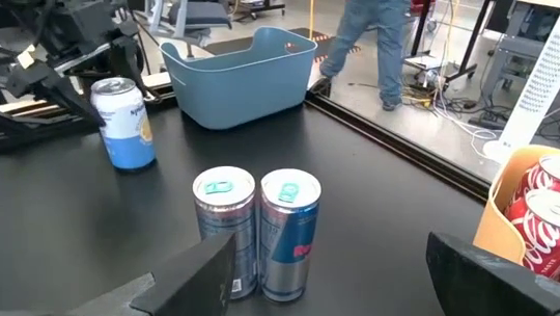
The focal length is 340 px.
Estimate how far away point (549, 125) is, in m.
2.54
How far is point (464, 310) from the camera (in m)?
0.09
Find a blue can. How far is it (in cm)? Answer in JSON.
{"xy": [118, 100], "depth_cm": 45.2}
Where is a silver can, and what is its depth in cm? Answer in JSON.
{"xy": [224, 185], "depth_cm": 29.1}
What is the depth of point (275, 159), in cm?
57.0
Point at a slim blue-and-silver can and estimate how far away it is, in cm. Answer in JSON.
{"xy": [290, 187], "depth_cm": 29.4}
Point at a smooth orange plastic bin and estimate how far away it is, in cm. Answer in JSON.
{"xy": [498, 238], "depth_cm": 31.6}
